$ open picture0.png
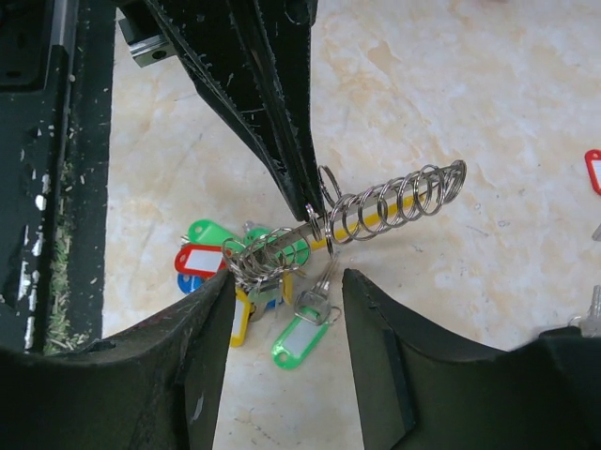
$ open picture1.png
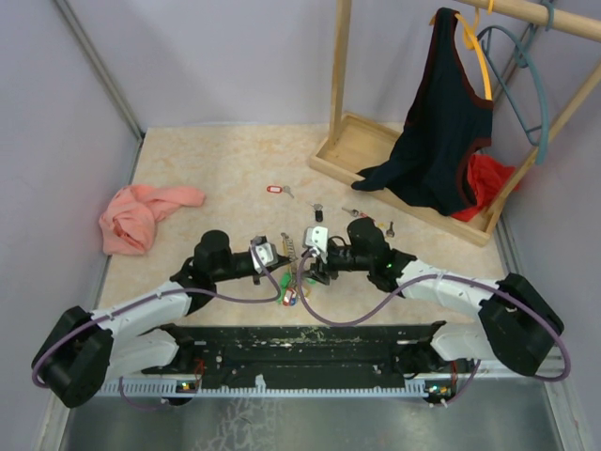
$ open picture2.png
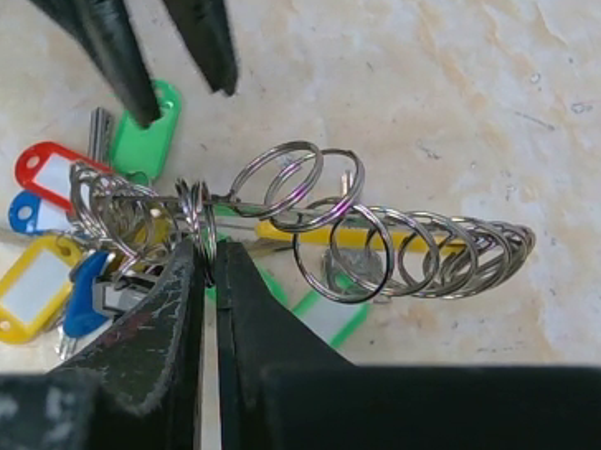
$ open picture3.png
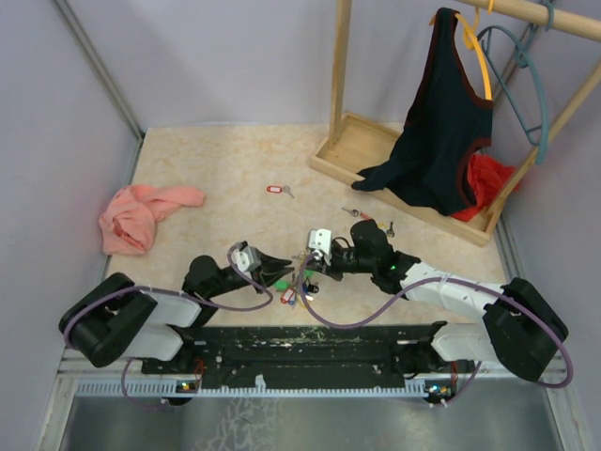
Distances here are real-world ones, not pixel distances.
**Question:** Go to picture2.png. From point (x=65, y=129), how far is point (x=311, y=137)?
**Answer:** Close to 10.3 centimetres.

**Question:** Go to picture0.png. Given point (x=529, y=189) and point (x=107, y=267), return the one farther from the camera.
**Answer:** Farther: point (x=529, y=189)

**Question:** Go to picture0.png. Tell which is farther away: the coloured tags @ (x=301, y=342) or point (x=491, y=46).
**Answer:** Point (x=491, y=46) is the more distant one.

